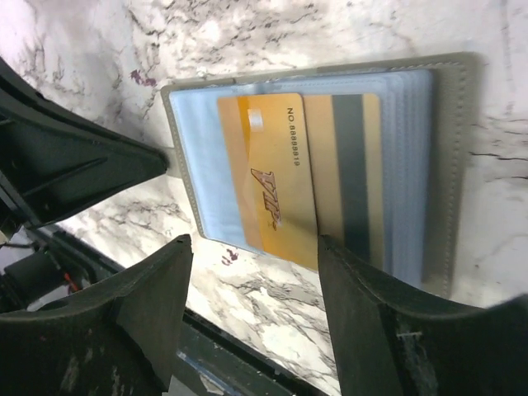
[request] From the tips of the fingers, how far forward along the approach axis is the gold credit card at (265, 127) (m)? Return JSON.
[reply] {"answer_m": 0.036}
